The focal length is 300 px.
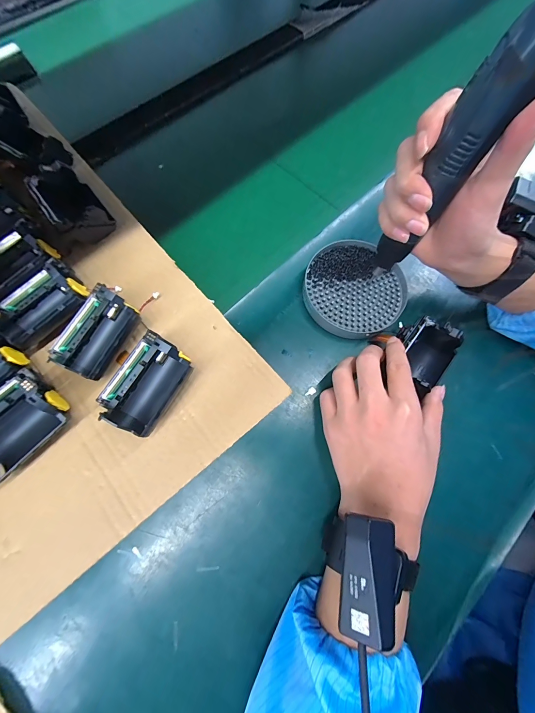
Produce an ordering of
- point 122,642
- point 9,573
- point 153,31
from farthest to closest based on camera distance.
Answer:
point 153,31 → point 122,642 → point 9,573

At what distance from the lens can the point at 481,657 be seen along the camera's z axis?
1.038ft

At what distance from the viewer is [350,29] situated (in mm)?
555

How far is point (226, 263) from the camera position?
1.192 ft

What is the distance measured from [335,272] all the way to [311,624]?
320 millimetres

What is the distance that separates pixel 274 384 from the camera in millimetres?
258

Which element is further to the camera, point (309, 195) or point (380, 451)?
point (309, 195)

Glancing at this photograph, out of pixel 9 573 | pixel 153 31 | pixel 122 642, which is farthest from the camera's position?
pixel 153 31

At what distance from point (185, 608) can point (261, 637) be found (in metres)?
0.070

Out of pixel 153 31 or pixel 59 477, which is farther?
pixel 153 31

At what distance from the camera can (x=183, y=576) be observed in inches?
10.16

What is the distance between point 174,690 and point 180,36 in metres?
0.914

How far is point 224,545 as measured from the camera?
0.267 m

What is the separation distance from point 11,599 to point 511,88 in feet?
1.456

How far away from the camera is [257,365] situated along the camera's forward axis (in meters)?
0.266

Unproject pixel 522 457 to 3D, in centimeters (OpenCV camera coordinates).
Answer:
(26.7, 10.6, 31.3)

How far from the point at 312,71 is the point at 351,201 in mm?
345

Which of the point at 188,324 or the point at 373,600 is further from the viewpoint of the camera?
the point at 188,324

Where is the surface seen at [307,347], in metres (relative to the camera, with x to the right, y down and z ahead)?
(0.044, -0.011, 0.328)

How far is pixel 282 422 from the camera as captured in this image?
0.304m

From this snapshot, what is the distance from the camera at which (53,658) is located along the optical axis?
23.4cm

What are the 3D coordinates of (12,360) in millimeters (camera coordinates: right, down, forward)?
(-196, 3, 229)

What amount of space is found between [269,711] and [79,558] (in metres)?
0.166
